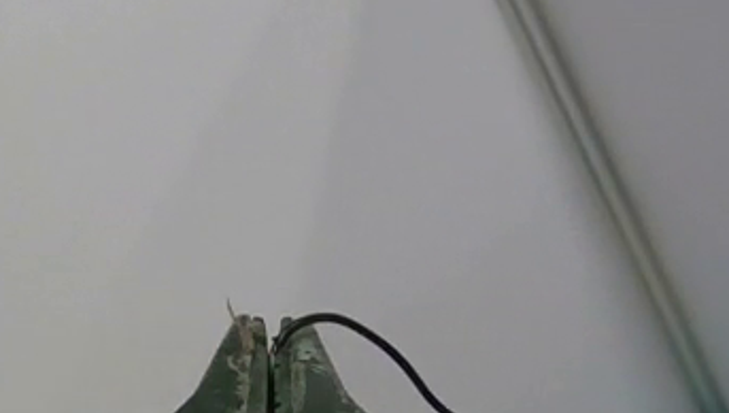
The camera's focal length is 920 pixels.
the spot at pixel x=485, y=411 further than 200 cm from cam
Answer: No
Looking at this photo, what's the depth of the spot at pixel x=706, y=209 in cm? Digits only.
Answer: 103.2
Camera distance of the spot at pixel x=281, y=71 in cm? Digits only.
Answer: 86.6
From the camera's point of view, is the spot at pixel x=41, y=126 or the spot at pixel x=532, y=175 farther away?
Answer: spot at pixel x=532, y=175
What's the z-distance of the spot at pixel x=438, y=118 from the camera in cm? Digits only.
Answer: 97.3
